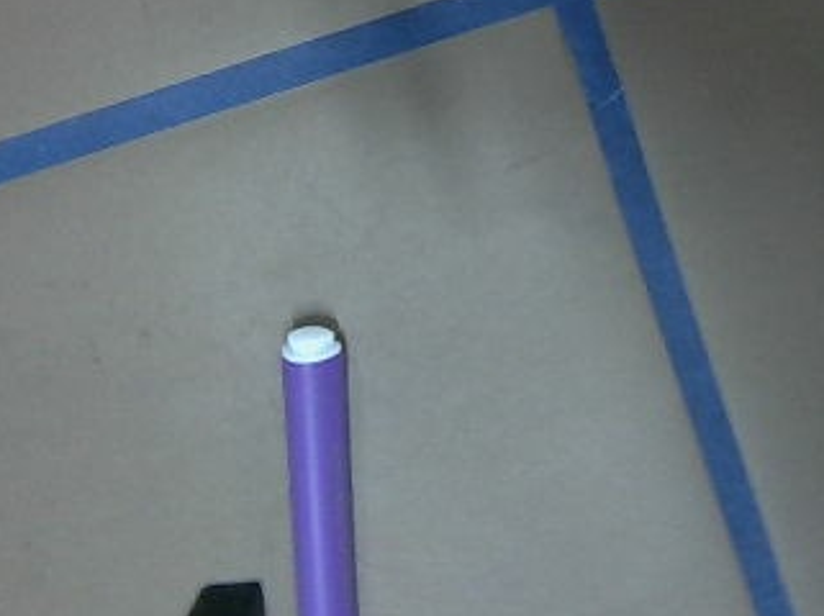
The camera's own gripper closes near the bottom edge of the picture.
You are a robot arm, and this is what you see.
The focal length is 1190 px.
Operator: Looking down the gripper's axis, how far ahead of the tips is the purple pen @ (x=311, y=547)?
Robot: Around 14.2 cm.
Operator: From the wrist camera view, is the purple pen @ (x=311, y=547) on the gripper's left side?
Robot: Yes.
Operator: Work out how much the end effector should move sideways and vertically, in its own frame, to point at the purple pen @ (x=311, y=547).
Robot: Left: 7.0 cm, down: 5.5 cm.
